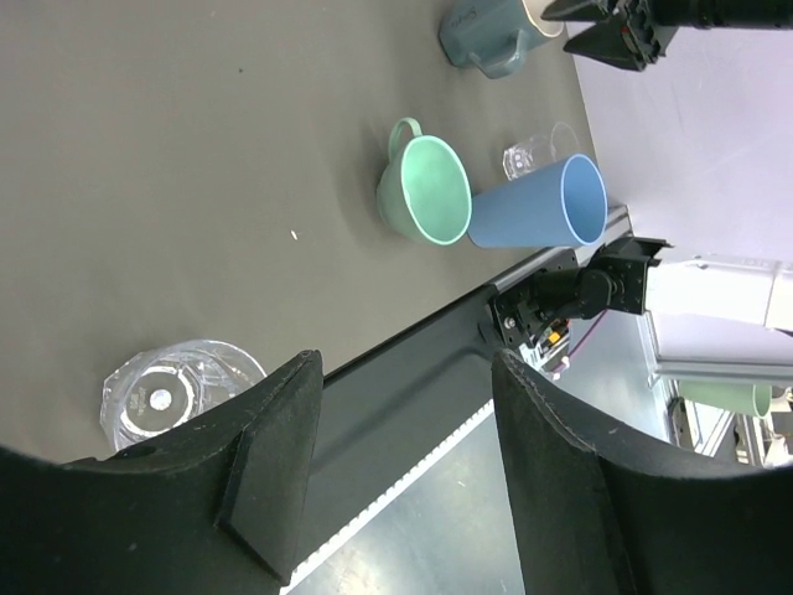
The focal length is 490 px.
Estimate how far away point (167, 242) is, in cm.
33.1
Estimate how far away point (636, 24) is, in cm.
41.4
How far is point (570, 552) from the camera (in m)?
0.076
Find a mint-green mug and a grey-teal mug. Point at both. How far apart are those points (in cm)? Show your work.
Mint-green mug: pixel (423, 191), depth ≈ 47.0 cm
Grey-teal mug: pixel (488, 36), depth ≈ 47.7 cm
Gap across the image ≈ 16.9 cm
Depth gap = 47.7 − 47.0 = 0.7 cm
Distance = √(gap across the image² + depth gap²) = √(16.9² + 0.7²) = 16.9 cm
